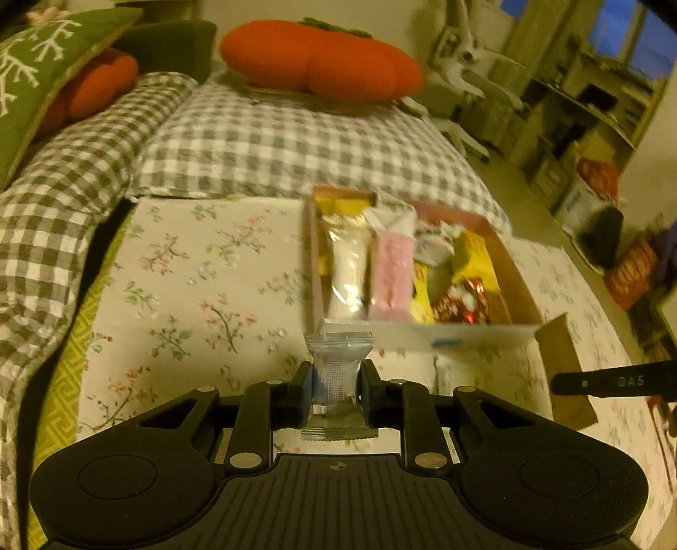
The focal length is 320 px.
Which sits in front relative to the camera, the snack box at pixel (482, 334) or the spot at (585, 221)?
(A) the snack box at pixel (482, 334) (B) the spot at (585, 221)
A
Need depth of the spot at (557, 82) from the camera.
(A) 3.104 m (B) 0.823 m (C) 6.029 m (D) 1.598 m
D
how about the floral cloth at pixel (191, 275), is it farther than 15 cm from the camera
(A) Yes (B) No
A
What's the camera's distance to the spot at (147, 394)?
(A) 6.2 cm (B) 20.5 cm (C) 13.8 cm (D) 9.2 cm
B
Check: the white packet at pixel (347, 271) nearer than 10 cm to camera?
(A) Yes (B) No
B
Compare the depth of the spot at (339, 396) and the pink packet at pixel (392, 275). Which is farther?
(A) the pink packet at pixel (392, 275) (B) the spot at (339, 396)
A
